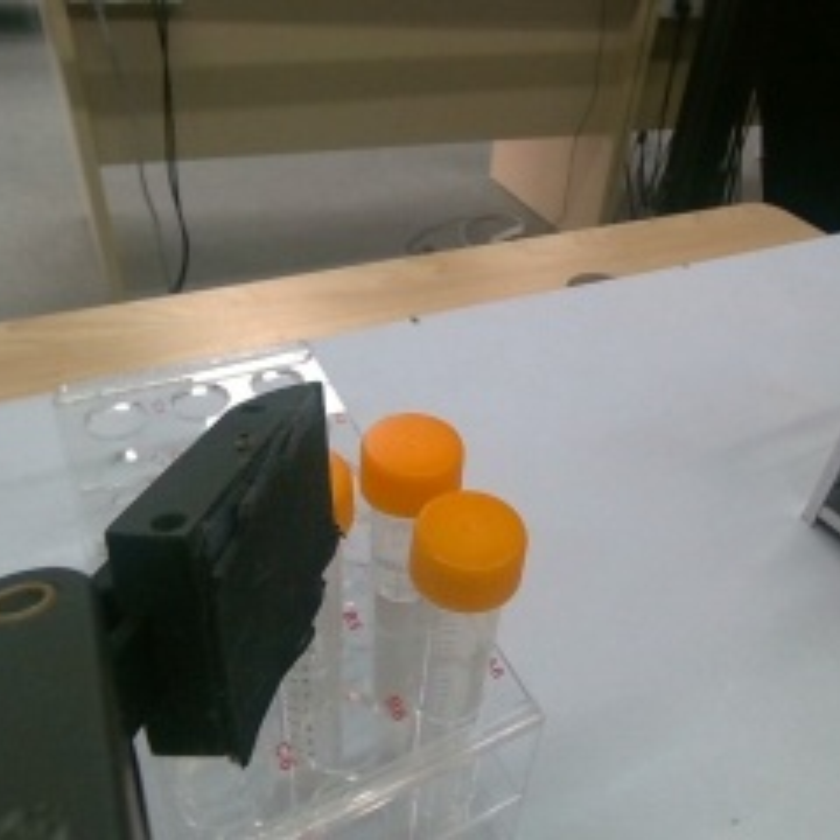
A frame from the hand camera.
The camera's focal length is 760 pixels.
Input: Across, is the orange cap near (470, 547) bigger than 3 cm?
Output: No
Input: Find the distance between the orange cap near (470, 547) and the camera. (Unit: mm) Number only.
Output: 134
